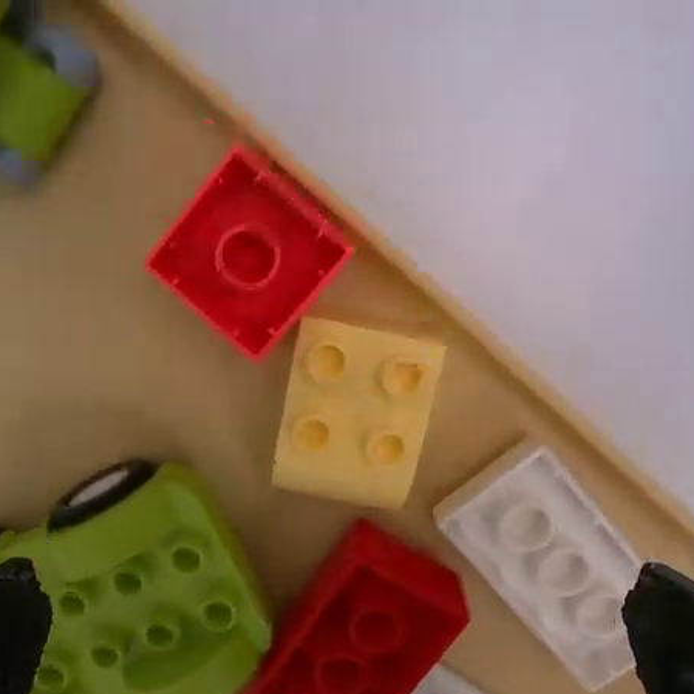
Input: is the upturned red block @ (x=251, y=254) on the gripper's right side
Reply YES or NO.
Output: NO.
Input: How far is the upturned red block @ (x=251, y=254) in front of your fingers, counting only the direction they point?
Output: Estimated 5.3 cm.
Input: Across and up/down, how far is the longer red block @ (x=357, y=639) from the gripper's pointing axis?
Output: It's 0.6 cm right and 4.8 cm down in the gripper's frame.
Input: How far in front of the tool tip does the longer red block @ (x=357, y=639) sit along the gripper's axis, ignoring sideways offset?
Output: 3.2 cm.
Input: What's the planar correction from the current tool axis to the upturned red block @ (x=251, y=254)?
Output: Go 1.7 cm left and 4.0 cm up.
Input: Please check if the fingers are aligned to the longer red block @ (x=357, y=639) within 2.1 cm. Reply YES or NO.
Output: NO.
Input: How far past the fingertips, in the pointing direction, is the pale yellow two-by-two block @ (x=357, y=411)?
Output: 4.5 cm along the approach axis.
